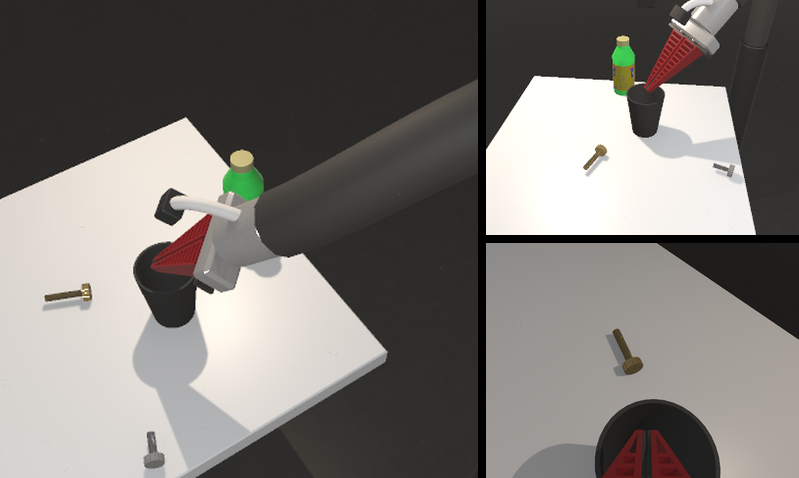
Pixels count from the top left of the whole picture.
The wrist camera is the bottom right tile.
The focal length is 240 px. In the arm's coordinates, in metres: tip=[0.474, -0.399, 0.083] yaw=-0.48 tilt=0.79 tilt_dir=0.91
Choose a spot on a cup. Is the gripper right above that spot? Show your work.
Cup: at (672, 428)
Spot straight below the gripper: (625, 471)
Gap right in the picture ≈ 0.029 m
Gap up in the picture ≈ 0.022 m
Picture right, in the arm's axes = (cos(yaw), sin(yaw)) = (cos(-0.48), sin(-0.48)) = (0.887, -0.462)
Picture up, in the arm's axes = (-sin(yaw), cos(yaw)) = (0.462, 0.887)
Move = gap right × picture right + gap up × picture up = 0.029 × (0.887, -0.462) + 0.022 × (0.462, 0.887) = (0.036, 0.006) m
New position = tip + move = (0.474, -0.399) + (0.036, 0.006) = (0.510, -0.393) m
Distance to move = √(0.036² + 0.006²) = 0.036 m
Lined up (within 0.02 m)? 0.036 ≥ 0.02, so no
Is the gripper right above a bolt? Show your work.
Bolt: at (630, 361)
Spot straight below the gripper: (625, 471)
Gap right in the picture ≈ -0.001 m
Gap up in the picture ≈ 0.113 m
Picture right, in the arm's axes = (cos(yaw), sin(yaw)) = (cos(-0.48), sin(-0.48)) = (0.887, -0.462)
Picture up, in the arm's axes = (-sin(yaw), cos(yaw)) = (0.462, 0.887)
Move = gap right × picture right + gap up × picture up = -0.001 × (0.887, -0.462) + 0.113 × (0.462, 0.887) = (0.051, 0.101) m
New position = tip + move = (0.474, -0.399) + (0.051, 0.101) = (0.525, -0.298) m
Distance to move = √(0.051² + 0.101²) = 0.113 m
Lined up (within 0.02 m)? 0.113 ≥ 0.02, so no
